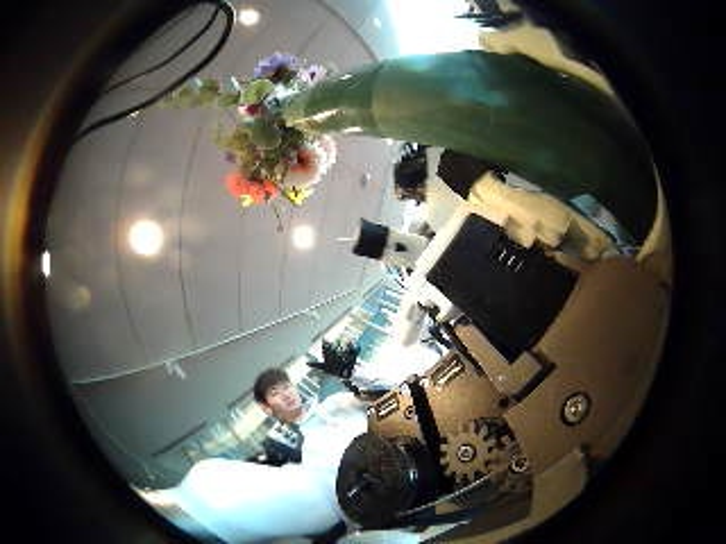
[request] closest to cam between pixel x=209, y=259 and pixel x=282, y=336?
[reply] pixel x=209, y=259
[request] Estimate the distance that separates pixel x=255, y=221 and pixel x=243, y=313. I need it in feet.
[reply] 3.4
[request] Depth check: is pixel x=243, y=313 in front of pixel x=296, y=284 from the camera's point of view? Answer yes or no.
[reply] yes
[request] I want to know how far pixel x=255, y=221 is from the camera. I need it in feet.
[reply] 4.9
